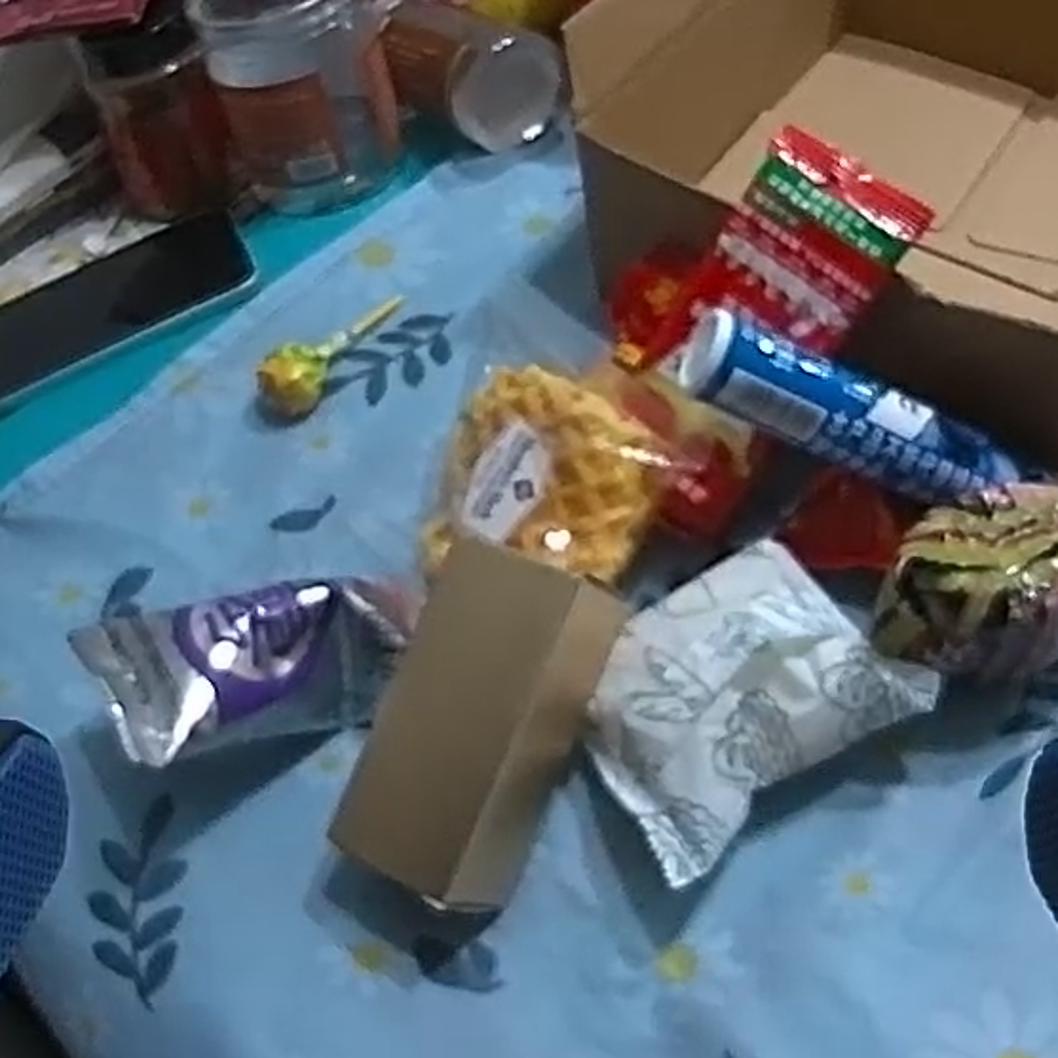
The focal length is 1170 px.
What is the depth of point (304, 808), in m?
0.347
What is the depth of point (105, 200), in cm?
58.3
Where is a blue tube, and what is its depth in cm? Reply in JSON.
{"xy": [831, 407], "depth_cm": 34.0}
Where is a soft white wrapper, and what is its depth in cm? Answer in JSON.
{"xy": [745, 705], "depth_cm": 31.3}
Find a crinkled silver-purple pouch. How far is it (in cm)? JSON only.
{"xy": [242, 658], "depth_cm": 32.7}
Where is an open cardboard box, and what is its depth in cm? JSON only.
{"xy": [1030, 151], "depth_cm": 51.0}
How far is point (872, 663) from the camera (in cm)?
31.3
